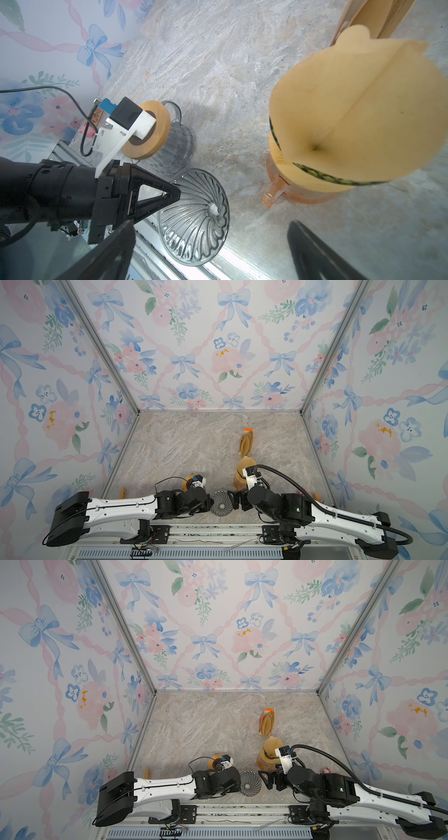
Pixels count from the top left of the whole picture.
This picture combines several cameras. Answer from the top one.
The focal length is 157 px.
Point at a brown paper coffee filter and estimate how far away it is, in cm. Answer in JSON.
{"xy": [351, 109], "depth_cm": 13.5}
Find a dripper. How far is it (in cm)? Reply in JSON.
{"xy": [194, 218], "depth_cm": 24.6}
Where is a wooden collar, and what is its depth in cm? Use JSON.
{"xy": [162, 121], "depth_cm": 25.3}
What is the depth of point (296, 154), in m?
0.108
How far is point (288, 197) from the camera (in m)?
0.239
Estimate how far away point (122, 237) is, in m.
0.083
